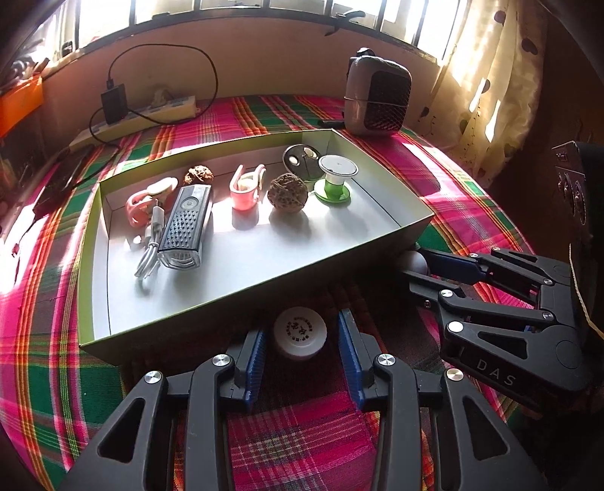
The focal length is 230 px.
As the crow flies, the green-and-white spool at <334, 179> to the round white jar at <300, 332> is 12.9 centimetres.
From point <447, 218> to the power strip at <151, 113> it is 45.9 centimetres.
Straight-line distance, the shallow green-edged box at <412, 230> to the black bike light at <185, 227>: 15.4 centimetres.
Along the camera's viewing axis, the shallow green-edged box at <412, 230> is 15.4 centimetres out.
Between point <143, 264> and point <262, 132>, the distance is 24.2 centimetres.
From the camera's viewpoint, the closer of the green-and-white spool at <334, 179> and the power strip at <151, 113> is the green-and-white spool.
